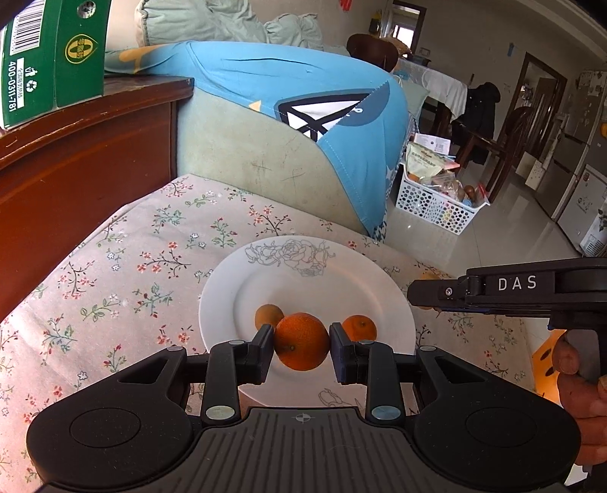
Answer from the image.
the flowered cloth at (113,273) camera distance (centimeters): 25.4
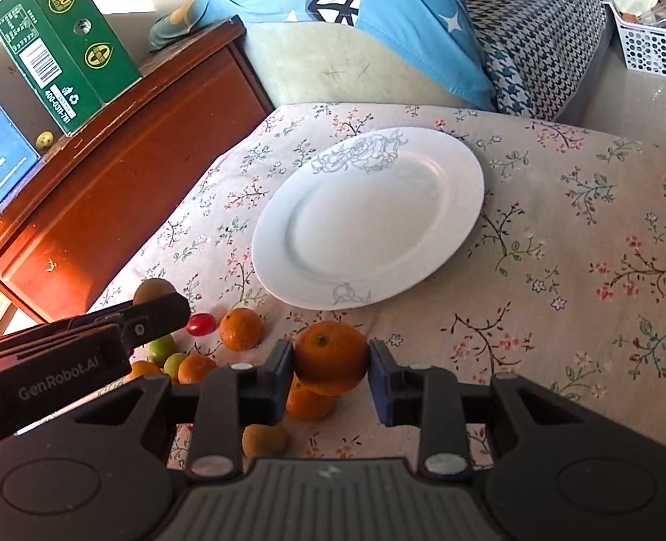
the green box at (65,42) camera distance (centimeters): 31.0
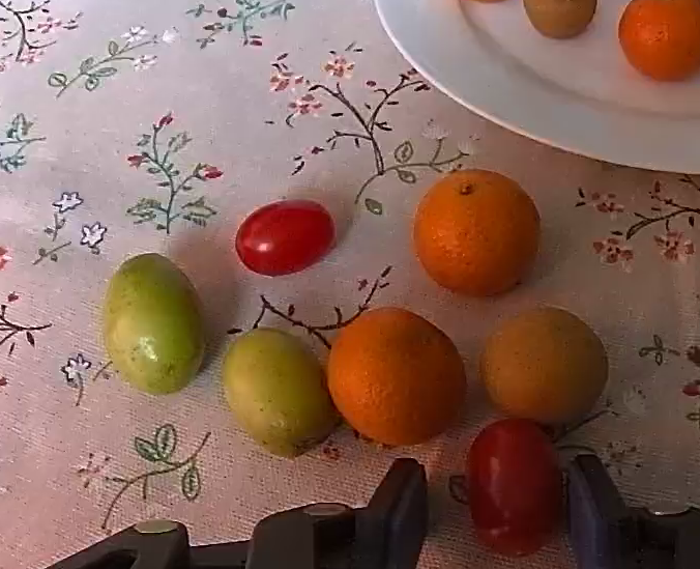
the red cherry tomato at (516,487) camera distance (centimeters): 15.1
